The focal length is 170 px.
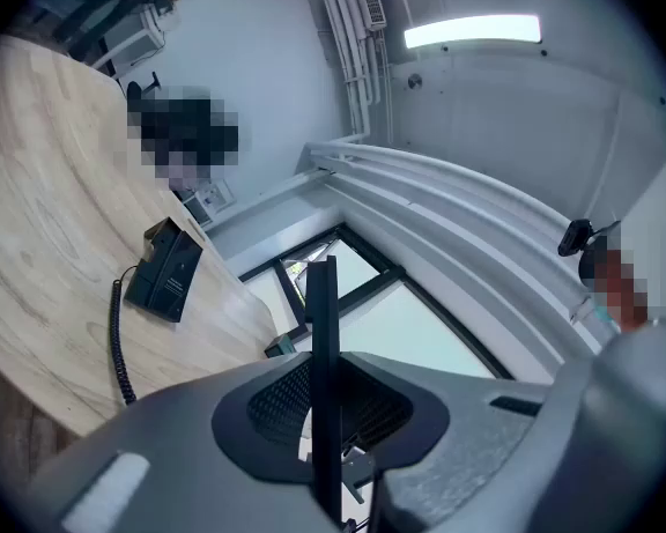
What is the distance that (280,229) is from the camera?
1.76 m

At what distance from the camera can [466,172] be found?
754mm

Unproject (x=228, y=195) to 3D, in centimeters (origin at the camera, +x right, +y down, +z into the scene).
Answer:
(-144.6, -98.5, 211.6)

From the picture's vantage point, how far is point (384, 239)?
1.49 metres

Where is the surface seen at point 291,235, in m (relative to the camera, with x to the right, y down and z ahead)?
(-0.436, -0.334, 1.815)

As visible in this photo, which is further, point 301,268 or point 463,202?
point 301,268

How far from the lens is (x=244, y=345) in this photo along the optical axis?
1.762ft

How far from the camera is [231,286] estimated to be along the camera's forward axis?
71.8cm

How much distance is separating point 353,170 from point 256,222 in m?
1.30

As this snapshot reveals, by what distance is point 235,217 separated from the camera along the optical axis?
7.360 ft

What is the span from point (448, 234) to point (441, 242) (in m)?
0.09

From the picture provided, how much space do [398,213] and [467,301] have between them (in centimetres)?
93.7

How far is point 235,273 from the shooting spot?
172.8cm

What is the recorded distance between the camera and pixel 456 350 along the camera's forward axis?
1.00 meters

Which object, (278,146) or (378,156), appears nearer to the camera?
(378,156)

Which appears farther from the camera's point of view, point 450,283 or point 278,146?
point 278,146

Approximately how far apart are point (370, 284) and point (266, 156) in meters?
2.22

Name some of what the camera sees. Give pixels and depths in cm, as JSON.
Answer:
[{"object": "handset", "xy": [167, 273], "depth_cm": 26.7}]
